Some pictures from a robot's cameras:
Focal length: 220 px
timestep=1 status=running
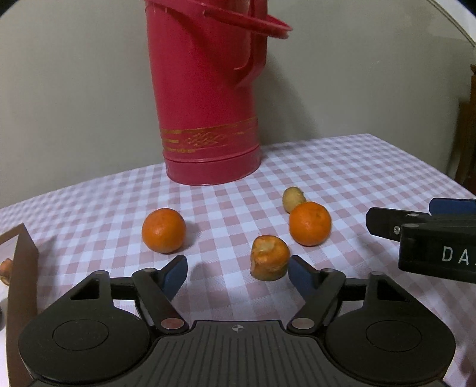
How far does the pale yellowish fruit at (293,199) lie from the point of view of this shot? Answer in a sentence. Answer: The pale yellowish fruit at (293,199) lies at roughly 0.217 meters from the camera.
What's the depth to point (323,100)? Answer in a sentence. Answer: Looking through the camera, point (323,100) is about 0.420 meters away.
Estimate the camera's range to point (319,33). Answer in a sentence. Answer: Measured from the camera, point (319,33) is 0.338 meters away.
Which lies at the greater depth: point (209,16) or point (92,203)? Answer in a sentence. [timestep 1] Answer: For point (209,16) versus point (92,203), the deeper object is point (92,203).
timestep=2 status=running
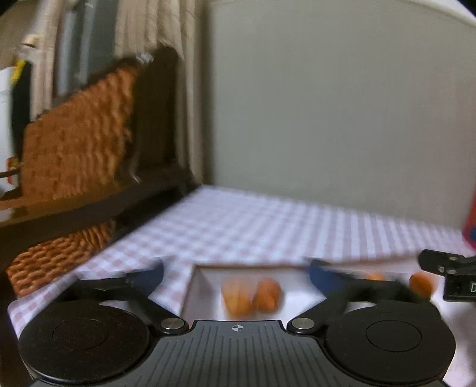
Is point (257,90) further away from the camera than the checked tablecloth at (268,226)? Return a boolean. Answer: True
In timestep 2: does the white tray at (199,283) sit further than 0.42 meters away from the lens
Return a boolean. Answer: False
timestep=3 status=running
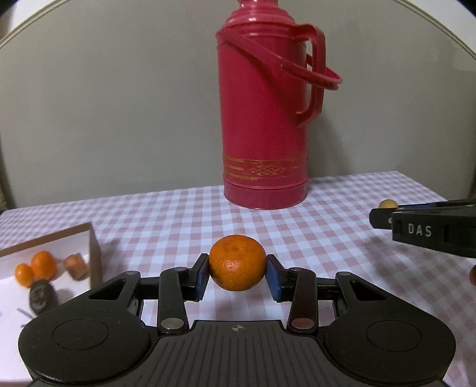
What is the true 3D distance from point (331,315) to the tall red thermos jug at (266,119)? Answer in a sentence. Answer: The straight-line distance between point (331,315) and the tall red thermos jug at (266,119) is 0.252 meters.
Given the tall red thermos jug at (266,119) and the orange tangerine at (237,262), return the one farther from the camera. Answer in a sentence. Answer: In terms of distance to the camera, between the tall red thermos jug at (266,119) and the orange tangerine at (237,262) the larger belongs to the tall red thermos jug.
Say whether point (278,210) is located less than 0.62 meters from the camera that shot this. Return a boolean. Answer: True
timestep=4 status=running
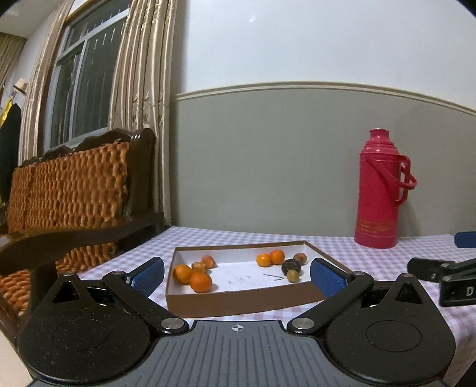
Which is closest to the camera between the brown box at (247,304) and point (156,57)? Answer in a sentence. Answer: The nearer to the camera, of the brown box at (247,304) and point (156,57), is the brown box at (247,304).
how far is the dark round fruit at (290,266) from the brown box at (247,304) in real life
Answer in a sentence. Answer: A string stretched from the brown box at (247,304) to the dark round fruit at (290,266) would measure 0.160 meters.
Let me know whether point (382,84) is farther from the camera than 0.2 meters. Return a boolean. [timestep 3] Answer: True
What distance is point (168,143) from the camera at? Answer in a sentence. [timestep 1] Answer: The picture puts point (168,143) at a depth of 0.288 meters.
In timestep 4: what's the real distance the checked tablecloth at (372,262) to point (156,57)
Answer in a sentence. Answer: The 3D distance between the checked tablecloth at (372,262) and point (156,57) comes to 1.094 meters.
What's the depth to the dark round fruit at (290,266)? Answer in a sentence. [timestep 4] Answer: The z-distance from the camera to the dark round fruit at (290,266) is 0.445 meters.
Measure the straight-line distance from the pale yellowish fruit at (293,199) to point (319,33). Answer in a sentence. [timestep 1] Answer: Measured point to point, the pale yellowish fruit at (293,199) and point (319,33) are 0.389 meters apart.
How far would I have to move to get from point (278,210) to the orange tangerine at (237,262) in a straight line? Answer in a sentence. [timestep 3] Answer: The distance of point (278,210) from the orange tangerine at (237,262) is about 0.222 meters.
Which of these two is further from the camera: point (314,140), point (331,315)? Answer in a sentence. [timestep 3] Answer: Comparing point (331,315) and point (314,140), the more distant object is point (314,140).
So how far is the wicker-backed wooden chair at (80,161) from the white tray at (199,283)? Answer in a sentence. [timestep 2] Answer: The Euclidean distance from the wicker-backed wooden chair at (80,161) to the white tray at (199,283) measures 0.573 meters.
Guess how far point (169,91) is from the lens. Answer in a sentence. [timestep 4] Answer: Point (169,91) appears at a camera distance of 0.804 meters.
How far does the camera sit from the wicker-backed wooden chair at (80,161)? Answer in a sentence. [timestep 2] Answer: The range from the camera to the wicker-backed wooden chair at (80,161) is 0.531 meters.
